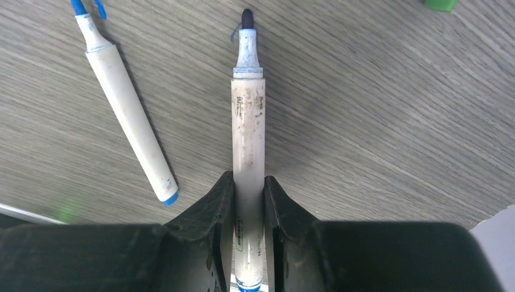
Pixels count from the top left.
how far r the fingers from the pen at column 102, row 55
(Unit: inches) Answer in a sentence.
Right now, the pen at column 102, row 55 is 3.6 inches from the gripper tips.
